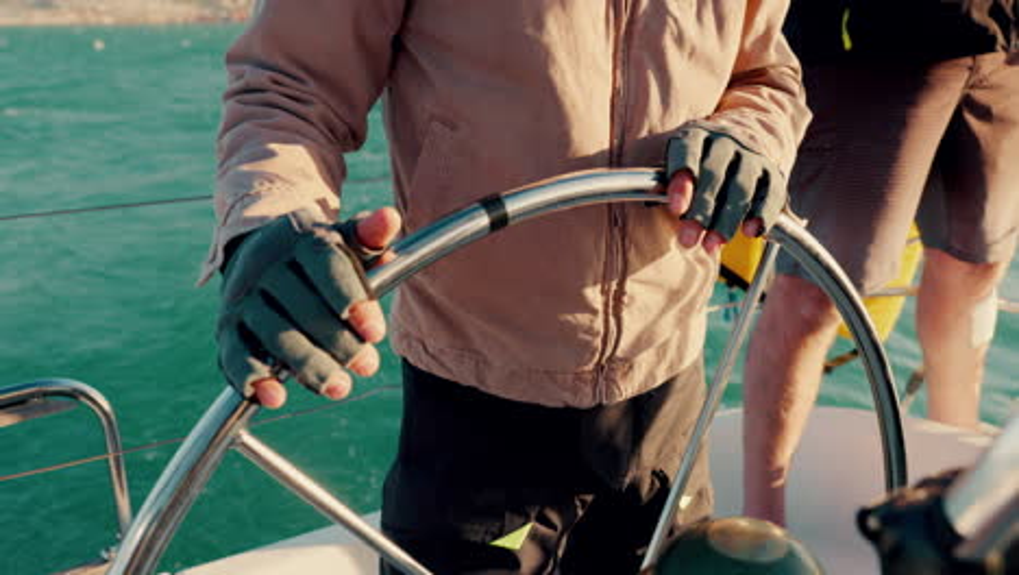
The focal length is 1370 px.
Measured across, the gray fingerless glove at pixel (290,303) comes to 12.0 centimeters.
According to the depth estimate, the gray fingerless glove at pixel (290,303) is 105.0 centimeters from the camera.
